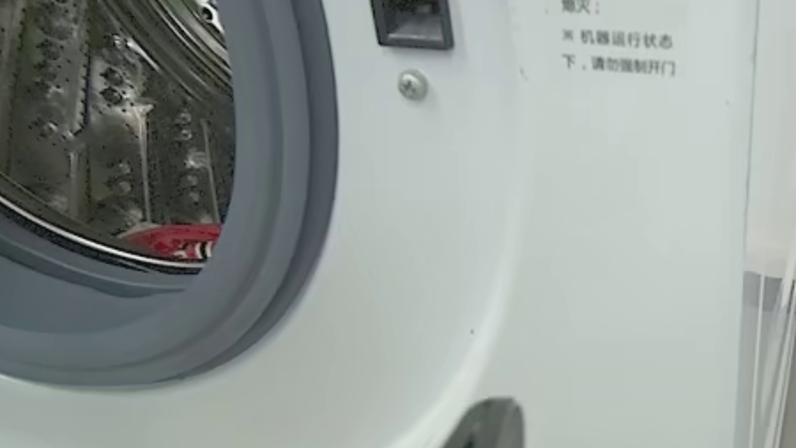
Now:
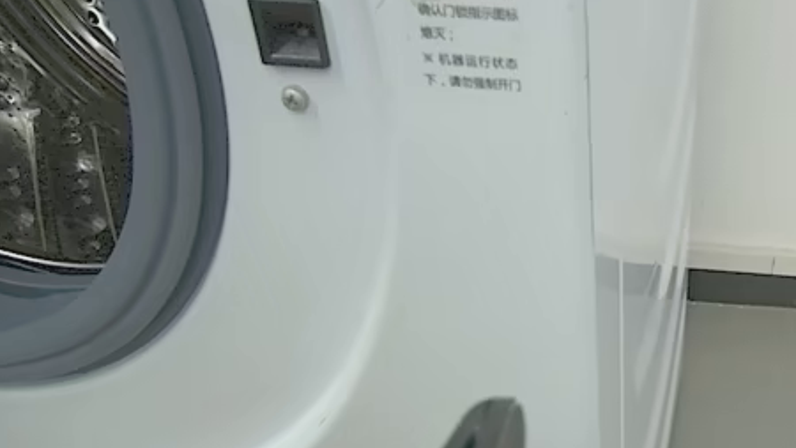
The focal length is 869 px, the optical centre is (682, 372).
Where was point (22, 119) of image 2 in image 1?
[134, 114]
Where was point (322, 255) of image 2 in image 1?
[434, 261]
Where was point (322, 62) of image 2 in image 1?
[445, 43]
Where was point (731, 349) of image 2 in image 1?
out of view
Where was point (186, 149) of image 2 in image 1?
[293, 140]
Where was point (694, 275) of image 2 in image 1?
out of view
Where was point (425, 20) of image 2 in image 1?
out of view
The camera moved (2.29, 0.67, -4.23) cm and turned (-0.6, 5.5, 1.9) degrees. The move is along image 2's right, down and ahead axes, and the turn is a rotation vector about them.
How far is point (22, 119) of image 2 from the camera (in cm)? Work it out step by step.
Same point in image 1: (134, 114)
Lens distortion: too large to triangulate
Depth ≈ 63.2 cm
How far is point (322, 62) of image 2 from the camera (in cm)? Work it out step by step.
Same point in image 1: (445, 43)
Lens distortion: small
With the camera's turn undone = (445, 43) rotated by (0.6, -5.5, -1.9) degrees = (340, 31)
Parallax in y = 31 - 62 = -31 px
Pixels from centre = 31 - 372 = -341 px
Depth = (focal length · move down - pixels from centre · move ahead) / parallax = (869 · 0.67 - (-341) · (-4.23)) / (-31) = (582.23 - 1442.43) / (-31) = -860.2 / (-31) = 27.7 cm
